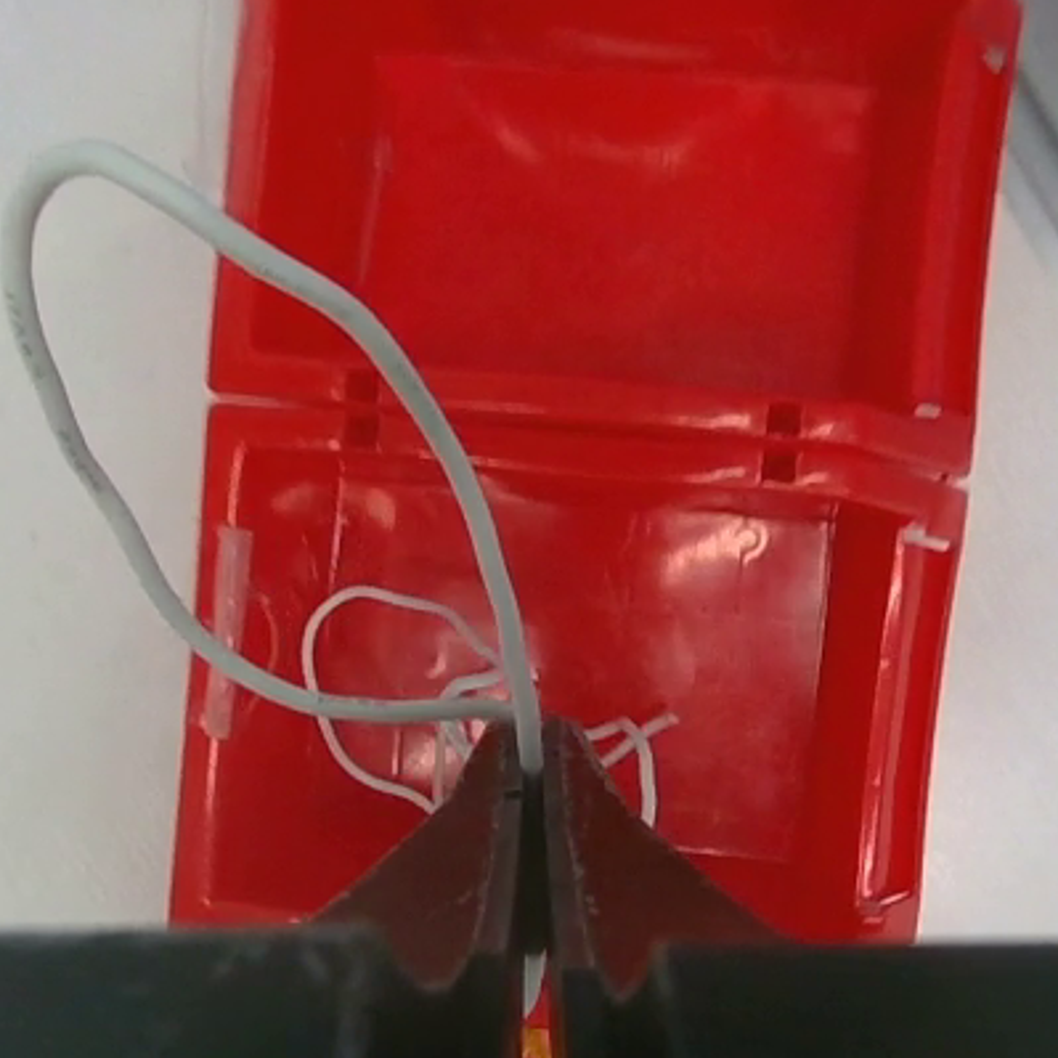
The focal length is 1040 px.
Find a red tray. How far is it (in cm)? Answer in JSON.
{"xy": [685, 200], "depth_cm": 28.3}
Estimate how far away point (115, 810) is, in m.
0.31
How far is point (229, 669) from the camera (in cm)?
22.0
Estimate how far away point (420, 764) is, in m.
0.28
